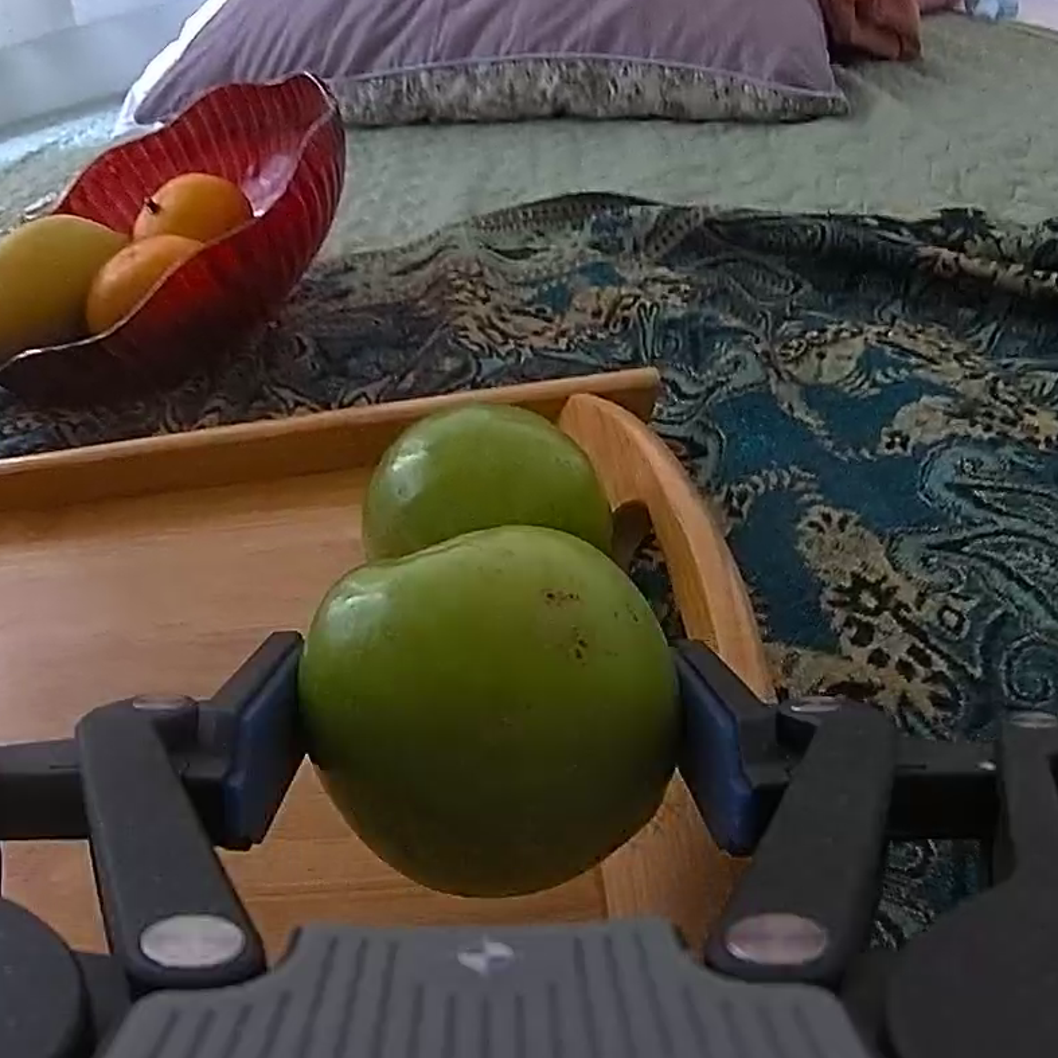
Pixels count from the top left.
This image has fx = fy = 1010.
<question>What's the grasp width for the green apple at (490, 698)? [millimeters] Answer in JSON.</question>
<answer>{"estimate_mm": 45}</answer>
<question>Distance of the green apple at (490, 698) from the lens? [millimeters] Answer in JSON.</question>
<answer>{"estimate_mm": 109}</answer>
